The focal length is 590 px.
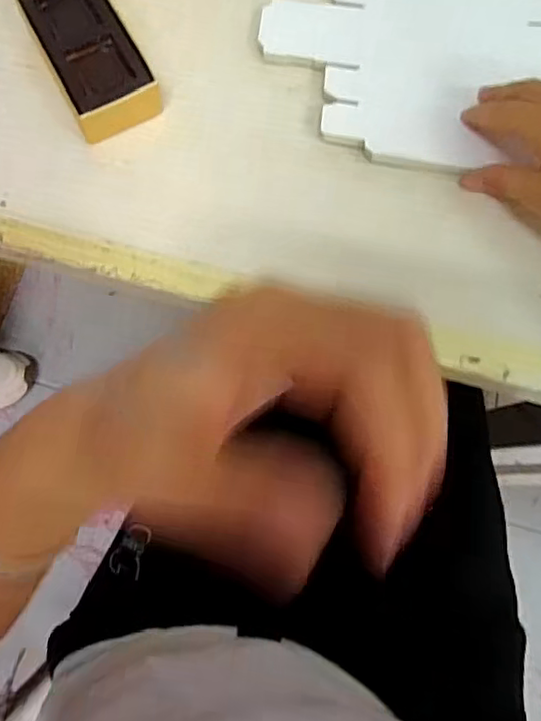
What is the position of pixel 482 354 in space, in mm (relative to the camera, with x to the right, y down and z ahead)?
(119, -11, 352)

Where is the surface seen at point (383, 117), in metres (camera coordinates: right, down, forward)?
(0.072, -0.164, 0.365)

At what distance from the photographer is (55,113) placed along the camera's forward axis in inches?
14.10

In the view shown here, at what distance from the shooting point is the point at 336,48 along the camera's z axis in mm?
375

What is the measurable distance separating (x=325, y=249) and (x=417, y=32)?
17.6cm

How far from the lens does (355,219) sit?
0.36 meters

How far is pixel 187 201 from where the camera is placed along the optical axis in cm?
35.5

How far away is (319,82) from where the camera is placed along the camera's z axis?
1.209 feet

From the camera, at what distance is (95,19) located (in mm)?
346

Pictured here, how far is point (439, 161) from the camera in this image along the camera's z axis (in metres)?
0.36

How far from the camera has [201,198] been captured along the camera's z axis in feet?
1.17

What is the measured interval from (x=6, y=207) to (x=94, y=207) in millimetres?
55

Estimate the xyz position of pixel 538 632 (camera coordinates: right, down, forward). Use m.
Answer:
(0.423, 0.410, 1.076)

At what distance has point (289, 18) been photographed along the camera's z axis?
376 millimetres
